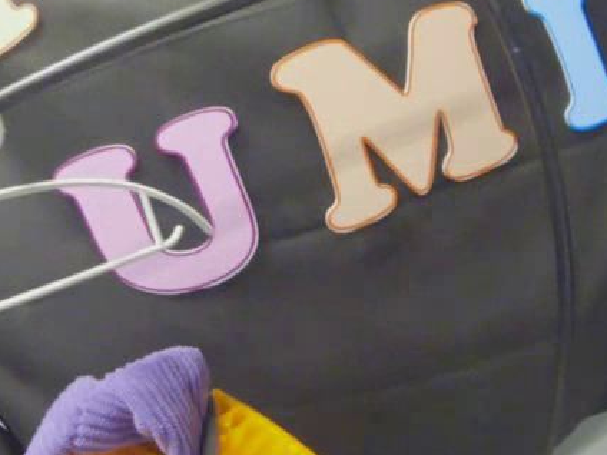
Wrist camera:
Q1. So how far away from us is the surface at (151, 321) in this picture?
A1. Approximately 28.1 inches.

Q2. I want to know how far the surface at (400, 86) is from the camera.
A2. About 26.1 inches.

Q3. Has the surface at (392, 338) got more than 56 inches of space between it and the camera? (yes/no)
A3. no

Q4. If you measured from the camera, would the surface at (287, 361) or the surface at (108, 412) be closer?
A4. The surface at (108, 412) sits closer.

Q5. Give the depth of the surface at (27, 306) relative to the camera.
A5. Estimated at 25.8 inches.

